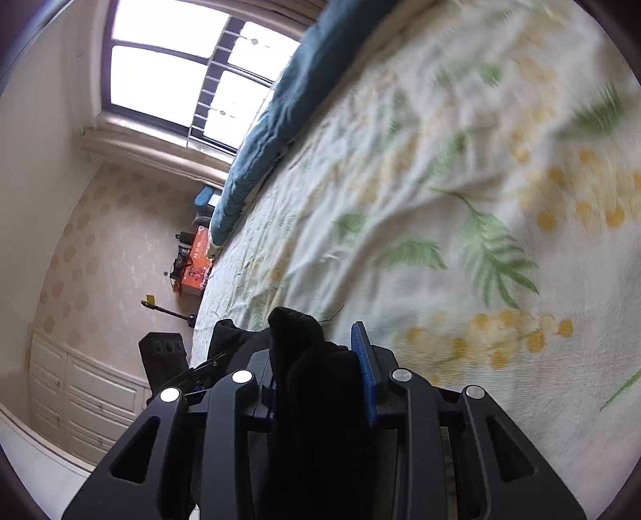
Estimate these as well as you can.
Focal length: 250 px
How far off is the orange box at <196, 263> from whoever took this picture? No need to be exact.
176 cm

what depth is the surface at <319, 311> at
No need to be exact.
18 cm

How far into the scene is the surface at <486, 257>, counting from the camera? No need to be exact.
8 cm

